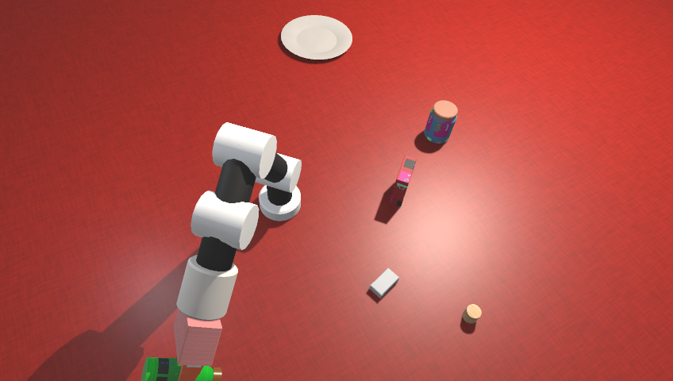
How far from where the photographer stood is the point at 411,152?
1.116 metres

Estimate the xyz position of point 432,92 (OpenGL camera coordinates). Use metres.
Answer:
(0.263, 0.270, -1.246)

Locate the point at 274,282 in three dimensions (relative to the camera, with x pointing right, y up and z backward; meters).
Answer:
(-0.123, -0.182, -0.897)

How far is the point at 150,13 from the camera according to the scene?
4.497 feet

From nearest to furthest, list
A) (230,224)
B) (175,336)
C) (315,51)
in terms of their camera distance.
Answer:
1. (230,224)
2. (175,336)
3. (315,51)

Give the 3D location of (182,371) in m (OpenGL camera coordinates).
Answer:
(-0.222, -0.263, -0.656)

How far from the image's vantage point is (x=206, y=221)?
2.082ft

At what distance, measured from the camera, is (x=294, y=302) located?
87.5 cm

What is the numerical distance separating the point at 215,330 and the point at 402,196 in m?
0.502

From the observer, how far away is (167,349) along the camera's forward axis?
810mm

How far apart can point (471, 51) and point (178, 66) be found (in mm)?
850

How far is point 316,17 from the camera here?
4.559 feet

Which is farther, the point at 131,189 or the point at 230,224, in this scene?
the point at 131,189

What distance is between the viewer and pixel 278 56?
4.242 feet

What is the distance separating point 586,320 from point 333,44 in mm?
960

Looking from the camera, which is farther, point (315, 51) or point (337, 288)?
point (315, 51)

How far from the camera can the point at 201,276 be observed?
641 mm

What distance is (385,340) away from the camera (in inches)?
33.23

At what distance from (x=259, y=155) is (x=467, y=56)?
92.3 centimetres

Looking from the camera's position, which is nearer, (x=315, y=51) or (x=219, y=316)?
(x=219, y=316)

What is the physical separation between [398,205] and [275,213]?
27.6cm

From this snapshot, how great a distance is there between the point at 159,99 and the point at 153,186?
0.909ft

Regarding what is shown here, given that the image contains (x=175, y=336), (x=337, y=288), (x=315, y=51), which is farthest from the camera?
(x=315, y=51)
